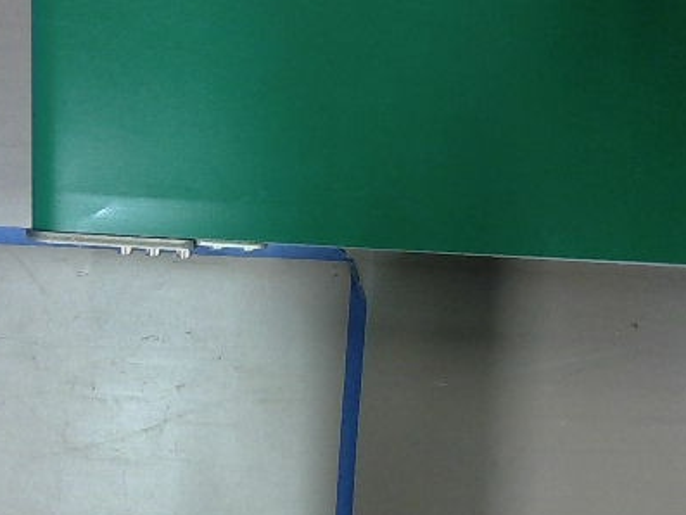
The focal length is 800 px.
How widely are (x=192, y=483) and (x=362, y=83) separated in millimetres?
252

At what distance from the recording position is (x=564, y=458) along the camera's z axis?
1.564 ft

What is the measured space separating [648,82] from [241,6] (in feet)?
0.634

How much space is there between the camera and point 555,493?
47.9cm

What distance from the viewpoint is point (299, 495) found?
47.2 centimetres

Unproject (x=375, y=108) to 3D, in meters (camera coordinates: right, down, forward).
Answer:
(0.015, -0.070, 0.382)

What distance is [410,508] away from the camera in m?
0.476

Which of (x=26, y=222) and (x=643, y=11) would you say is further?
(x=26, y=222)

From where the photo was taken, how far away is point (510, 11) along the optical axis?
38.0 cm

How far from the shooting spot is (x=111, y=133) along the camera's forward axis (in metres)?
0.377

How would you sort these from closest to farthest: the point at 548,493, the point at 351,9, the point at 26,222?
the point at 351,9, the point at 26,222, the point at 548,493

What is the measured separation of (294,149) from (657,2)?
7.10 inches

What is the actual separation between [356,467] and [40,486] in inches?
7.43

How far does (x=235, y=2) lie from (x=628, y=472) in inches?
13.64

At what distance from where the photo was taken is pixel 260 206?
38.3cm

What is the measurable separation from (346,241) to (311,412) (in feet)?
0.423

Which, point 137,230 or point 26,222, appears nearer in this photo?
point 137,230

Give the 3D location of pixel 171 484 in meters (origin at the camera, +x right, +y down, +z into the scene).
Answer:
(-0.102, 0.135, 0.467)

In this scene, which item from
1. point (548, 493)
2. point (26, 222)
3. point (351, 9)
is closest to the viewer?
point (351, 9)

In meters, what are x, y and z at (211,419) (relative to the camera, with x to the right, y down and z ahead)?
(-0.077, 0.095, 0.464)

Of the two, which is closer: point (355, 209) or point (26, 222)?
point (355, 209)

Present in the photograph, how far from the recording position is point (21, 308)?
1.484ft

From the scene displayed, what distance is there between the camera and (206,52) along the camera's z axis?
1.232 ft
